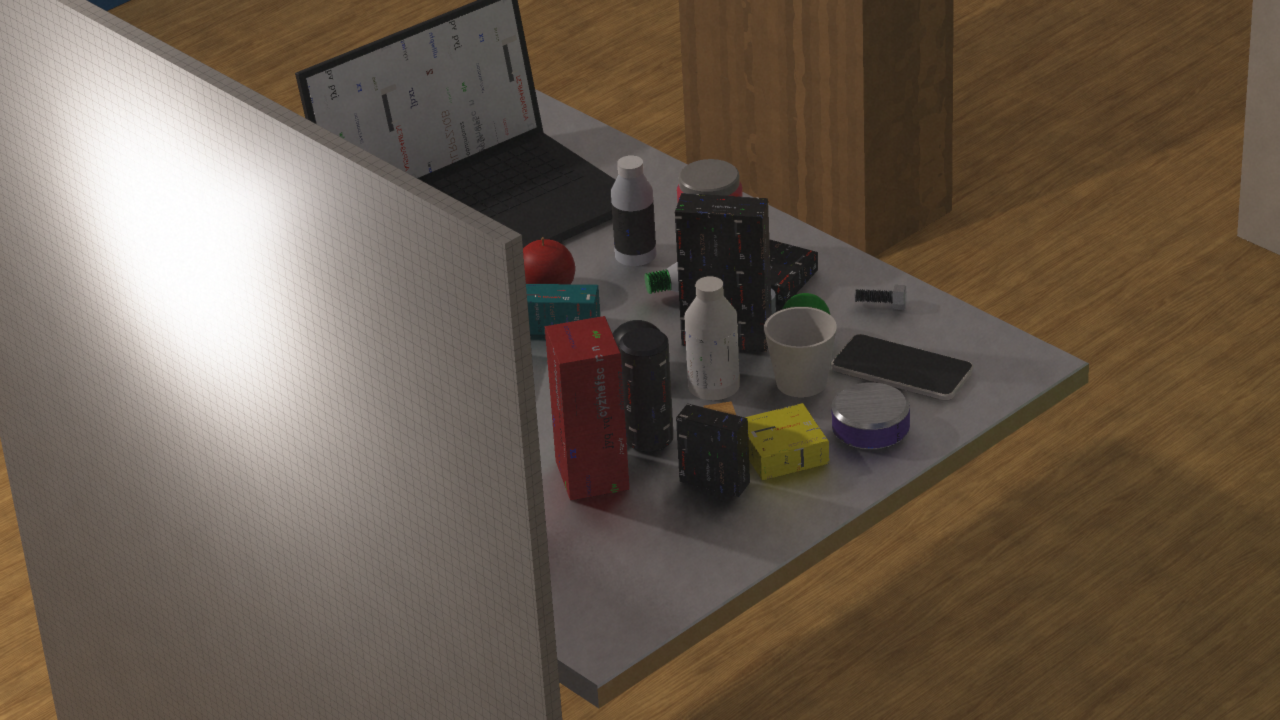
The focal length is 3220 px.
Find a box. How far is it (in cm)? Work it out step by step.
Location: (785, 442)
Opposite edges: (749, 449), (821, 431)
Span in the image = sqrt((821 - 749)^2 + (449 - 431)^2) = 74 px
Actual span: about 8.2 cm
Distance = focal length * actual span / span in the image = 3220 * 8.2 / 74 = 356.8 cm
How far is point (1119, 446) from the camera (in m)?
4.733
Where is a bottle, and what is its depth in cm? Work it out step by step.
Location: (633, 214)
Opposite edges: (629, 156), (636, 265)
Span in the image = sqrt((636 - 629)^2 + (265 - 156)^2) = 109 px
Actual span: about 13.5 cm
Distance = focal length * actual span / span in the image = 3220 * 13.5 / 109 = 398.8 cm
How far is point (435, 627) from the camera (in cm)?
322.2
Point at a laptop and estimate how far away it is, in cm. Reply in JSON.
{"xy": [461, 120], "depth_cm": 397.8}
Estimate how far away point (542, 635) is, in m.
3.080
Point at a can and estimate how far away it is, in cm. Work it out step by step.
Location: (647, 389)
Opposite edges: (642, 327), (650, 451)
Span in the image = sqrt((650 - 642)^2 + (451 - 327)^2) = 124 px
Actual span: about 14.0 cm
Distance = focal length * actual span / span in the image = 3220 * 14.0 / 124 = 363.5 cm
